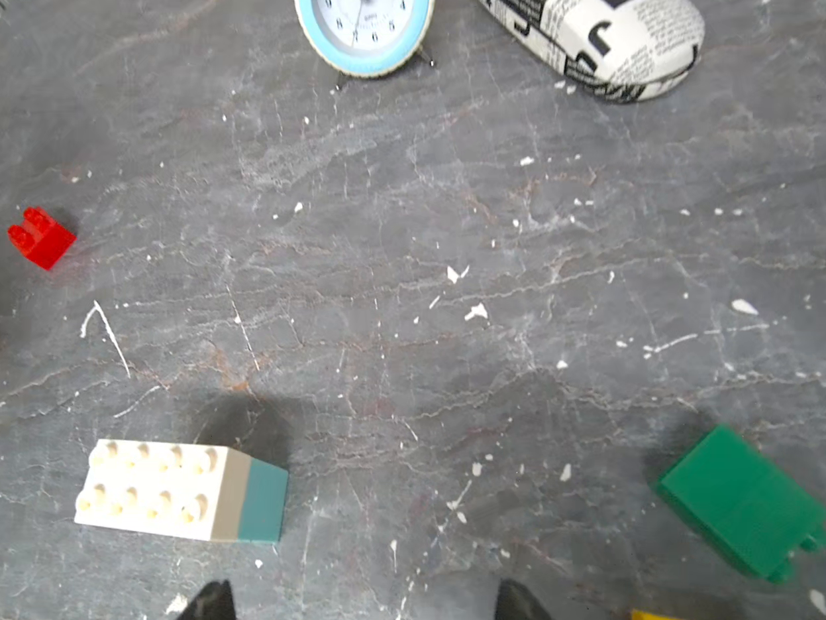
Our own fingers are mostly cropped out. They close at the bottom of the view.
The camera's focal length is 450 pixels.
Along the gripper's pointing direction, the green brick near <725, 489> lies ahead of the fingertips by 5.9 centimetres.
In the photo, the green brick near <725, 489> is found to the right of the gripper.
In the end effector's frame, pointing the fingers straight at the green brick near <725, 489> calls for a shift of 12.6 centimetres right and 2.5 centimetres down.
